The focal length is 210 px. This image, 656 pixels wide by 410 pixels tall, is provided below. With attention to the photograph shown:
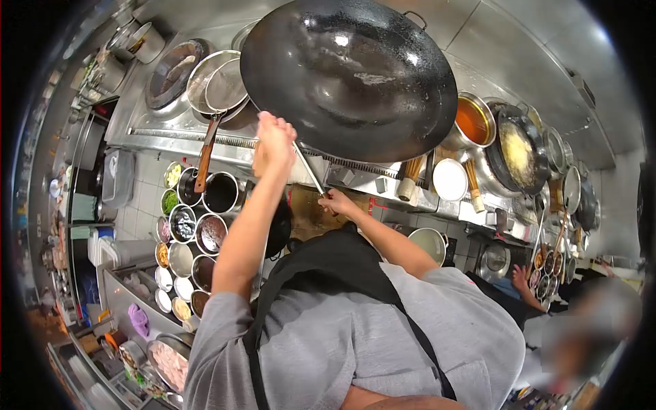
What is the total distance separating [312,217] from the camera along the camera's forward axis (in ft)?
5.582

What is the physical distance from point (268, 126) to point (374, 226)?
0.356 m

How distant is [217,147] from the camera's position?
79.9 centimetres

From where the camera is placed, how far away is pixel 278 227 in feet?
4.714

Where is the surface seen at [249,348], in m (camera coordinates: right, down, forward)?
(-0.091, 0.151, 0.179)

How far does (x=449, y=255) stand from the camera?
1613 millimetres

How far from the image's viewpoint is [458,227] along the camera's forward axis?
1619mm

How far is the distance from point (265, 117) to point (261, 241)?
0.259 meters

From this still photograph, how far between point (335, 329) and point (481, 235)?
5.972 ft

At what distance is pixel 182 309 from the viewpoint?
697mm

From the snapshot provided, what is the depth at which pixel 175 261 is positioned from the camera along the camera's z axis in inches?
27.53

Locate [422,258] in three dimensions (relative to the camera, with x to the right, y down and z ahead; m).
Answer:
(0.196, 0.108, 0.426)

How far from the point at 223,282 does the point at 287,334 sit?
0.198 meters

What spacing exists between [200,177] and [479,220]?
1139 mm

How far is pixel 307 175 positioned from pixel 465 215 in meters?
0.706

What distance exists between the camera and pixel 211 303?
0.270m

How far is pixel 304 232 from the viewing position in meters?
1.557

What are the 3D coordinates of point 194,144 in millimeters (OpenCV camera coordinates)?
(-666, -312, 812)
